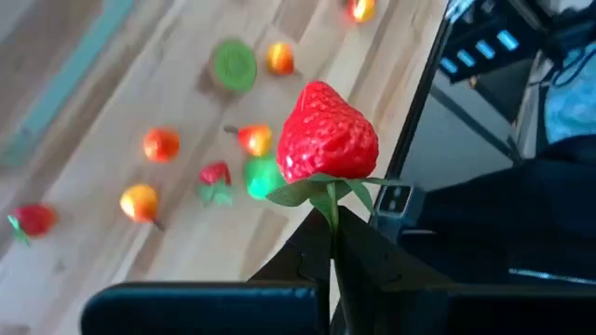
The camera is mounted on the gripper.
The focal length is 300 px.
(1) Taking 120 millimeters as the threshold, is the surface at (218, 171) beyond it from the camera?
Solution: yes
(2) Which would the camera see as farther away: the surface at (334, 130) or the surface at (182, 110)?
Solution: surface at (182, 110)
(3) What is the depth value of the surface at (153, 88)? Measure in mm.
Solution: 287
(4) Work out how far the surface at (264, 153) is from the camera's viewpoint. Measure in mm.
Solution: 310
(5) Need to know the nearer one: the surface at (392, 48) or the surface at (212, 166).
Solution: surface at (212, 166)
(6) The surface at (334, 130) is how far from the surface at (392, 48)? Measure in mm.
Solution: 377
